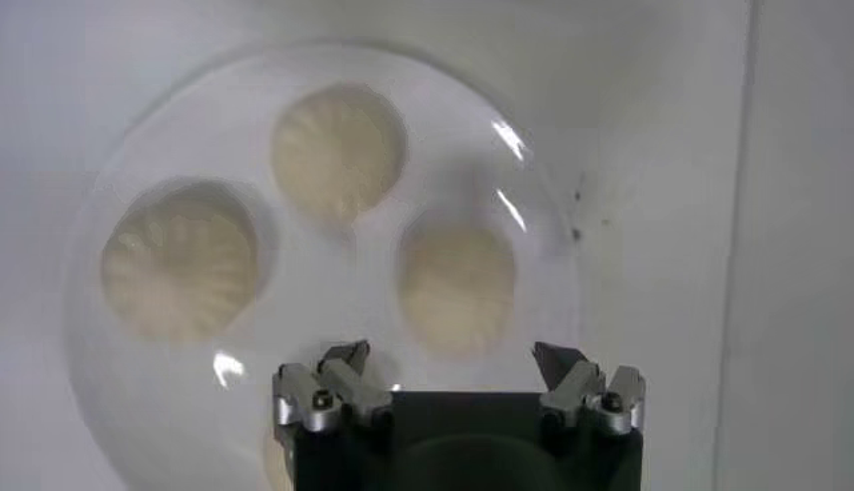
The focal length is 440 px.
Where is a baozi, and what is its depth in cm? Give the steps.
Position in the image: (458, 284)
Edges: (453, 357), (458, 217)
Size in pixels = sqrt((458 - 453)^2 + (357 - 217)^2) = 140 px
Actual size: about 9.8 cm
Distance from the camera = focal length * actual size / size in pixels = 440 * 9.8 / 140 = 30.8 cm
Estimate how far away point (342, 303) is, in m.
0.291
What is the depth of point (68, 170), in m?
0.261
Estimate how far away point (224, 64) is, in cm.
28.2
